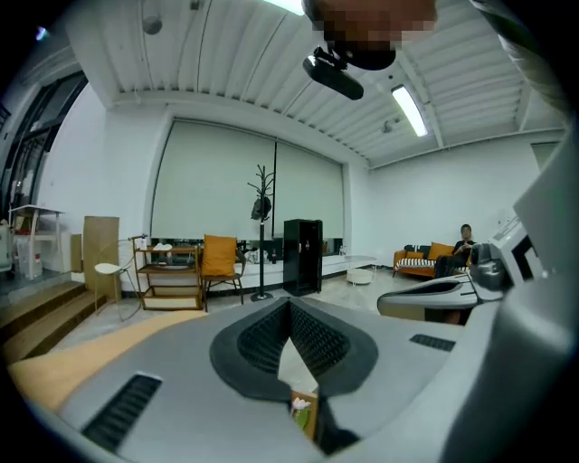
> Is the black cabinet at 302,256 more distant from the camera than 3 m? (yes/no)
no
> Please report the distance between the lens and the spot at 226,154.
1.78 m
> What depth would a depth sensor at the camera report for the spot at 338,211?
2.92 m
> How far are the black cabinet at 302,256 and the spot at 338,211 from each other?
1.61 m
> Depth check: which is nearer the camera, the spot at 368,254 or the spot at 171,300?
the spot at 171,300
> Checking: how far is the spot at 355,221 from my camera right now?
2.88 m
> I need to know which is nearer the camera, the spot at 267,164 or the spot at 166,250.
the spot at 166,250
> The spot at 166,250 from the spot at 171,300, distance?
0.53 m
